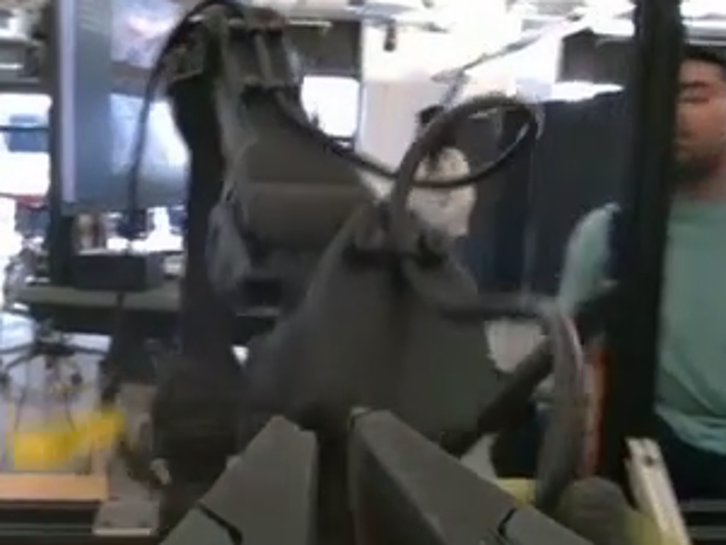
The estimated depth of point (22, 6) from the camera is 4.9 m.
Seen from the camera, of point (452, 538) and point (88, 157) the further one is point (88, 157).
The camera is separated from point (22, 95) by 4.9 m.
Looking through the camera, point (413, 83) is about 5.1 m away.
